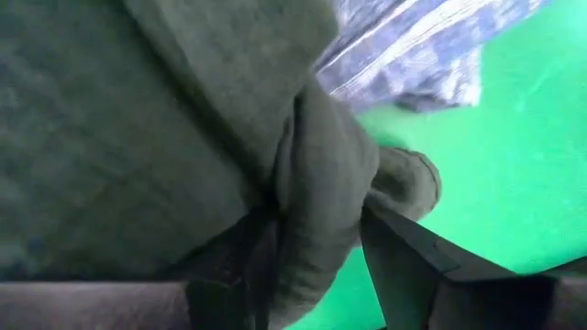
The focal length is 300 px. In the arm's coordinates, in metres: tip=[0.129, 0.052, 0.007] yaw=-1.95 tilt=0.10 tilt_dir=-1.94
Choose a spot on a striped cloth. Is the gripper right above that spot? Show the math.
Striped cloth: pixel (413, 46)
Spot straight below the gripper: (321, 216)
Error right in the picture ≈ 0.036 m
Error up in the picture ≈ 0.058 m
Picture right, in the arm's axes = (cos(yaw), sin(yaw)) = (cos(-1.95), sin(-1.95)) = (-0.370, -0.929)
Picture up, in the arm's axes = (-sin(yaw), cos(yaw)) = (0.929, -0.370)
Move = error right × picture right + error up × picture up = 0.036 × (-0.370, -0.929) + 0.058 × (0.929, -0.370) = (0.041, -0.055) m
New position = tip + move = (0.129, 0.052) + (0.041, -0.055) = (0.170, -0.003) m
Distance to move = √(0.041² + (-0.055)²) = 0.069 m
Lined up (within 0.02 m)? 0.069 ≥ 0.02, so no
